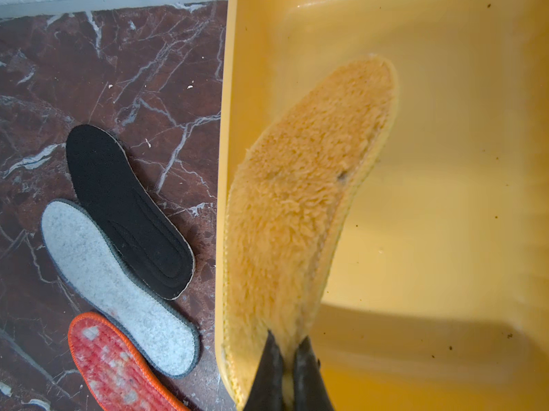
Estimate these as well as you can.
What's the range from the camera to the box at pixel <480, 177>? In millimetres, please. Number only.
187
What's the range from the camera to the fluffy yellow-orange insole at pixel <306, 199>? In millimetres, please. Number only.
89
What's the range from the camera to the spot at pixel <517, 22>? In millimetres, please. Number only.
182
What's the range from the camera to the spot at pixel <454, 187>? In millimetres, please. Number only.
191
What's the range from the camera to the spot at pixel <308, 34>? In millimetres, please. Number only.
230
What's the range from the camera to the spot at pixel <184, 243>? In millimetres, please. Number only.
247
